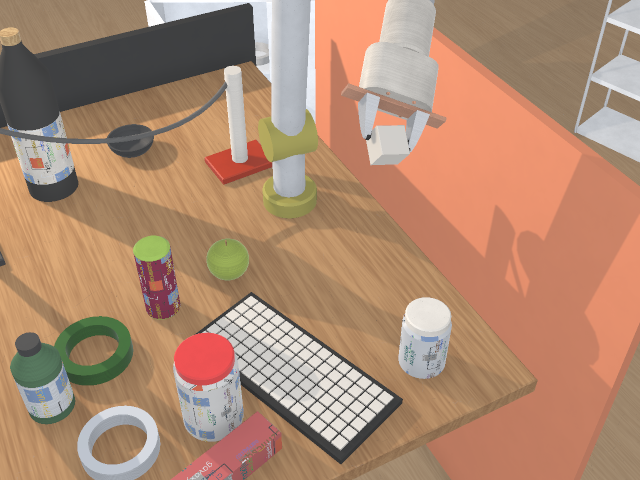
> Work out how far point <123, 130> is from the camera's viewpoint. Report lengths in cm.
Approx. 154.6 centimetres.
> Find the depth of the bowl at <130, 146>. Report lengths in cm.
Approx. 154.0 centimetres.
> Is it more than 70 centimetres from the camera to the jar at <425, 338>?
Yep.
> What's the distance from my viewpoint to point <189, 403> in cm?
Approx. 100.9 centimetres.
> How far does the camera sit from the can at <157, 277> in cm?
Approx. 115.7 centimetres.
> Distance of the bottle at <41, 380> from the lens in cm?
Approx. 102.5 centimetres.
